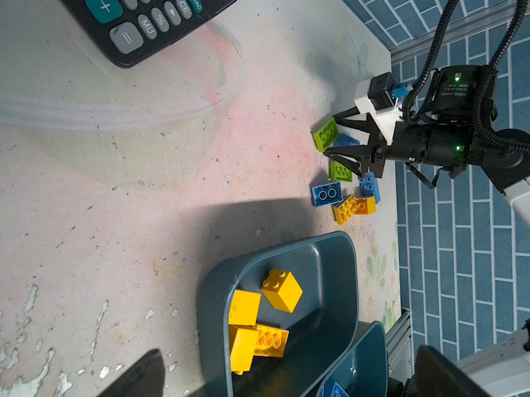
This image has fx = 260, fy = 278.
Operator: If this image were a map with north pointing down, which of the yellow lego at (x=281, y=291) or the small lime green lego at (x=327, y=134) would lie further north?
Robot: the yellow lego
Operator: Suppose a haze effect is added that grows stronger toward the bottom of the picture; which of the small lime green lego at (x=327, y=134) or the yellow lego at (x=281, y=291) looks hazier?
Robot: the yellow lego
